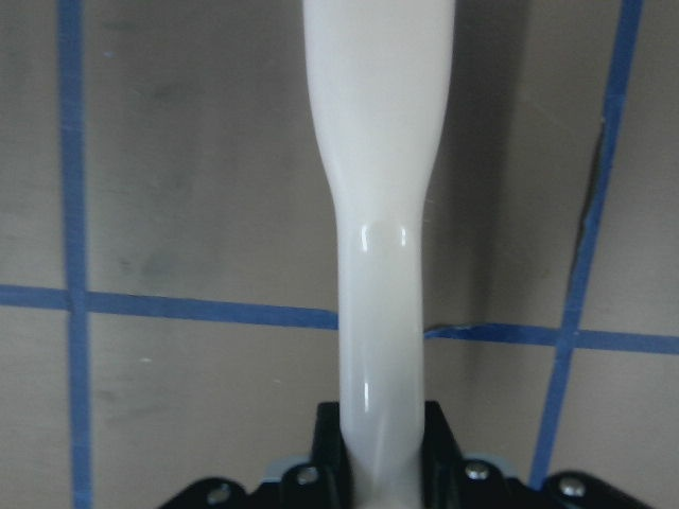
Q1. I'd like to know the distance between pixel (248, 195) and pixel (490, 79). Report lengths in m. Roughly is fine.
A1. 0.12 metres.

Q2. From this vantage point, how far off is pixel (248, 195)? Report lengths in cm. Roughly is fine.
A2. 22 centimetres.

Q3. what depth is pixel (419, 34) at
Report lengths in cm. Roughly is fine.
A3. 11 centimetres.

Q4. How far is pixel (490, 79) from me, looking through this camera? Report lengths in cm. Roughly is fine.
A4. 22 centimetres.

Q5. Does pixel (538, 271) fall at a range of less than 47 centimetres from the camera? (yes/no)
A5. Yes.

